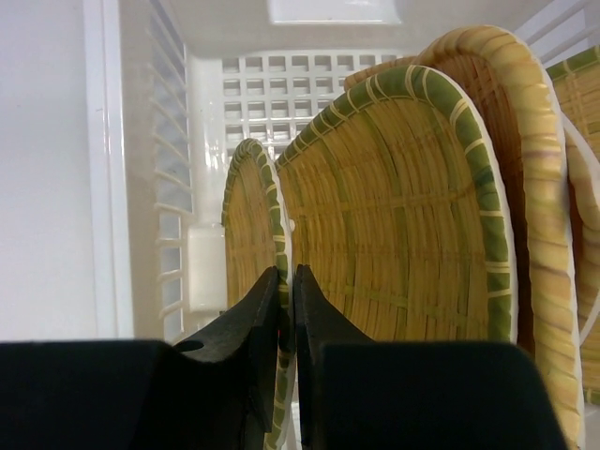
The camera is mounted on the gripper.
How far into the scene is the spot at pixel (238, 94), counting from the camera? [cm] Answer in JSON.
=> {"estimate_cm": 31.3}
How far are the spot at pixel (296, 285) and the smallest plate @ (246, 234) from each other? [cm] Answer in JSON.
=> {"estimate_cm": 11.1}
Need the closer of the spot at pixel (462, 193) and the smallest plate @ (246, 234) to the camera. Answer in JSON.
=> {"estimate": "spot at pixel (462, 193)"}
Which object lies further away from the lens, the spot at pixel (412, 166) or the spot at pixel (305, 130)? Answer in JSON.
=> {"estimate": "spot at pixel (305, 130)"}
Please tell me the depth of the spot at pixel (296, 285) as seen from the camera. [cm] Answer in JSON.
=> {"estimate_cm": 12.5}
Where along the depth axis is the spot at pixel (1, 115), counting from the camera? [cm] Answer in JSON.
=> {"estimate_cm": 30.4}
